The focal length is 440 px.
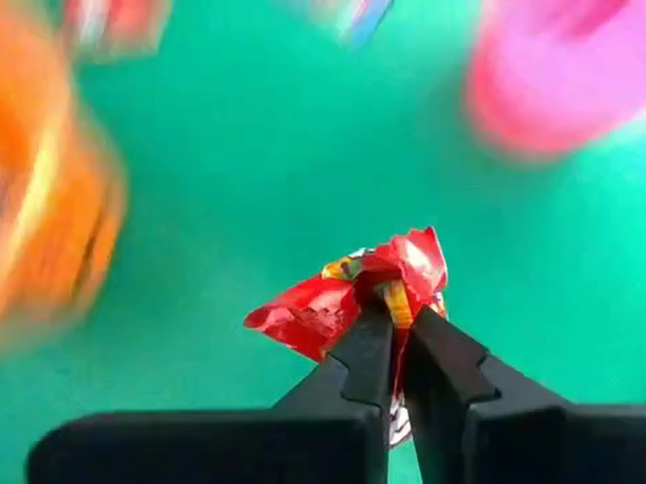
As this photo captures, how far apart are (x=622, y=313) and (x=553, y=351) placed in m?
0.061

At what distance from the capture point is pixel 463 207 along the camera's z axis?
319 millimetres

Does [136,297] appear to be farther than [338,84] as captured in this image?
No

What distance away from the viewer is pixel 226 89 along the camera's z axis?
338 millimetres

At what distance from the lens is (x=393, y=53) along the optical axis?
345 mm

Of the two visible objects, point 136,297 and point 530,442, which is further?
point 136,297

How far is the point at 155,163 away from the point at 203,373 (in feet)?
0.501

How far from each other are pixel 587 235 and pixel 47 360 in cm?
38.8

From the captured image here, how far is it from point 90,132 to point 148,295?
129 millimetres

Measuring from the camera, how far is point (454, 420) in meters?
0.063

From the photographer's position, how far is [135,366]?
0.977ft

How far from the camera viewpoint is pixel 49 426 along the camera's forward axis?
0.956ft

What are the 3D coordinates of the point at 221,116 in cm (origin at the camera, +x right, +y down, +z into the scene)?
(-7.5, -9.4, 33.4)

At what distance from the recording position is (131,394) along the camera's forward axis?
294mm

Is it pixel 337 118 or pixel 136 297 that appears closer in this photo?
pixel 136 297

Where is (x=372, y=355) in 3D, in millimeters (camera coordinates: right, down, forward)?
(9, 19, 74)

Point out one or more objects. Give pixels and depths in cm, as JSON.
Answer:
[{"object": "red candy packet", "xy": [350, 296], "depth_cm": 11.0}]

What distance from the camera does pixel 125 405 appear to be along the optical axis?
11.54 inches
